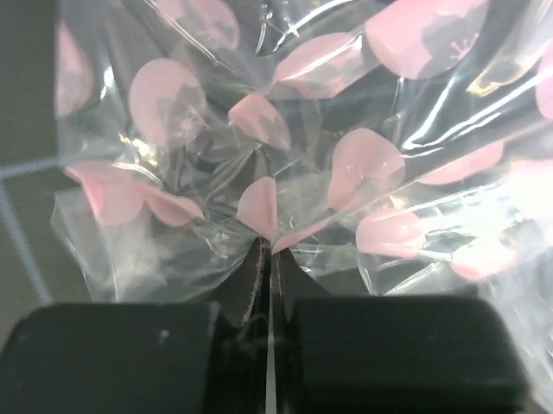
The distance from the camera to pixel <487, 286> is 7.2 in.
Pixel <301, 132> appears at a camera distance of 5.7 in.
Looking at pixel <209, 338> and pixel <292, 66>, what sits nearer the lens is pixel <209, 338>.
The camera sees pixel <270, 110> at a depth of 5.4 in.
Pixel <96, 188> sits 5.0 in from the camera.
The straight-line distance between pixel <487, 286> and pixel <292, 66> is 6.1 in.
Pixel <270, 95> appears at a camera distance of 5.4 in.
